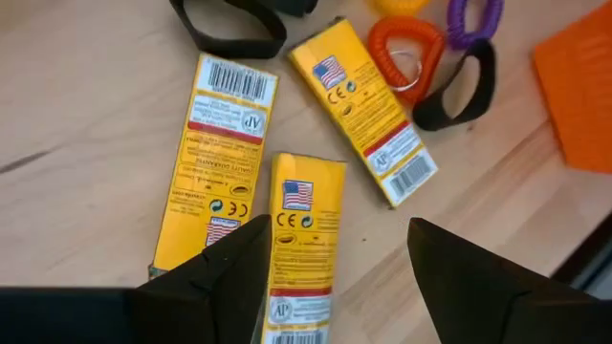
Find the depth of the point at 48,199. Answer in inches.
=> 5.7 inches, roughly.
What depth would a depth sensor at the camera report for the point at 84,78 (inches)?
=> Close to 5.9 inches.
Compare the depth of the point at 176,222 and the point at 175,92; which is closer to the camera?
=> I'd say the point at 176,222.
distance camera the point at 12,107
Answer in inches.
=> Around 5.5 inches.
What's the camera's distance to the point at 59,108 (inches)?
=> It's about 5.7 inches away.
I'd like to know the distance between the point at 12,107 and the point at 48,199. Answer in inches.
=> roughly 1.7 inches
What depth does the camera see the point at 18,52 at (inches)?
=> Maybe 5.5 inches.
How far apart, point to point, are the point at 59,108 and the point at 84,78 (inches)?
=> Close to 0.7 inches.
